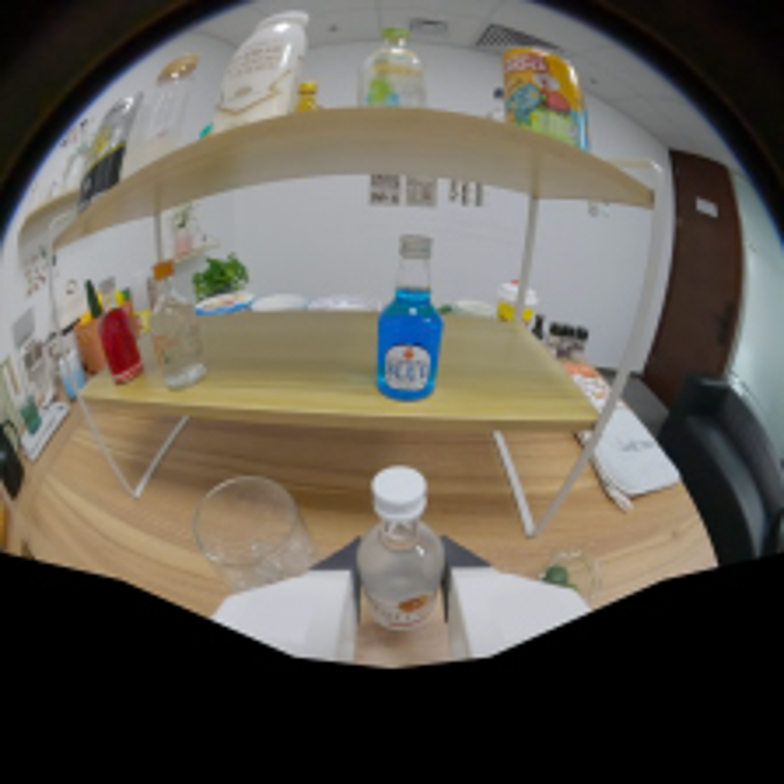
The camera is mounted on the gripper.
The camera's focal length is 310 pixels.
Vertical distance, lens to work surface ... 272 millimetres
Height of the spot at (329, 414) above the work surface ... 158 millimetres
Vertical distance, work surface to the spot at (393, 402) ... 160 millimetres
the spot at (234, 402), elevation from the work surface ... 160 millimetres
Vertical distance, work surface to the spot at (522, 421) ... 159 millimetres
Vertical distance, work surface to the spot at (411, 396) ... 164 millimetres
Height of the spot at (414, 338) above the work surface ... 203 millimetres
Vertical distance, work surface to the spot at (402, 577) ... 164 millimetres
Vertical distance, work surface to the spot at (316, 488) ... 0 millimetres
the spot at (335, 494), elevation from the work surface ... 0 millimetres
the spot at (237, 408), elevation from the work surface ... 159 millimetres
